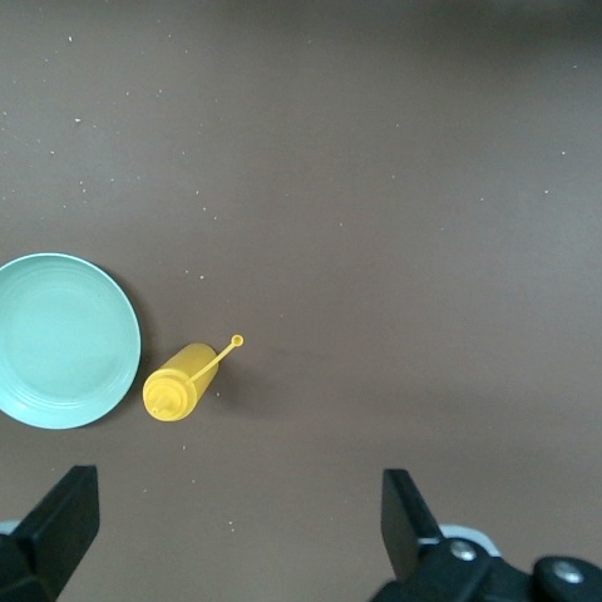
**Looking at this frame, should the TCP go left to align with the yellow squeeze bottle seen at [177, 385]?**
Yes.

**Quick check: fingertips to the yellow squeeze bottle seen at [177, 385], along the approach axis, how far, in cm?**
~24.3 centimeters.

